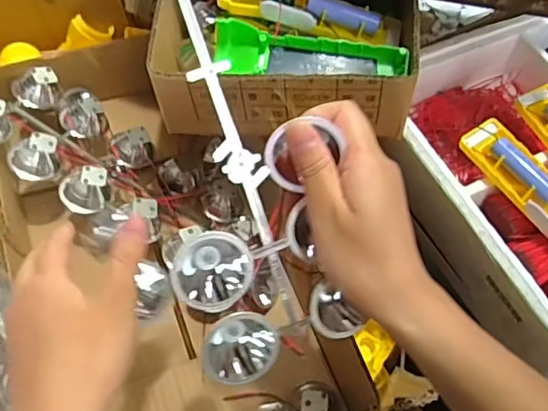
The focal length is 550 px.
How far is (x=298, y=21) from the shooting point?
47.7cm

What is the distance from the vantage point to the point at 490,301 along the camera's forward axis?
0.452 m

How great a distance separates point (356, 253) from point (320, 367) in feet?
0.659

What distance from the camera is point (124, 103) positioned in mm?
596

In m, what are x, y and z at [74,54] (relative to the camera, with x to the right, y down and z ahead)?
(-0.192, -0.149, 0.555)

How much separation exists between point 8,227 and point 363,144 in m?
0.302

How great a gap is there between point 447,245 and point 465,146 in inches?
3.56

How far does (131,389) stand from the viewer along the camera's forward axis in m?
0.452

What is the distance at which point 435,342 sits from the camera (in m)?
0.296

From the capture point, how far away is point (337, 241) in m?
0.296

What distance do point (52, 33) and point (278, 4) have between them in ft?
1.269

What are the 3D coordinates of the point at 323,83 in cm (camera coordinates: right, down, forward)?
(4.1, -9.6, 42.7)

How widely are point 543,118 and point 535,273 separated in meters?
0.142

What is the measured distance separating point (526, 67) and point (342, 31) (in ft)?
0.720

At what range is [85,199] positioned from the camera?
0.491 metres

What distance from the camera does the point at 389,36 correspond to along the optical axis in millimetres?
491

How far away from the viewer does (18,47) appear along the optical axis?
730 mm

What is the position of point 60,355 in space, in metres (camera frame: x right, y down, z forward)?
(-0.110, 0.078, 0.305)
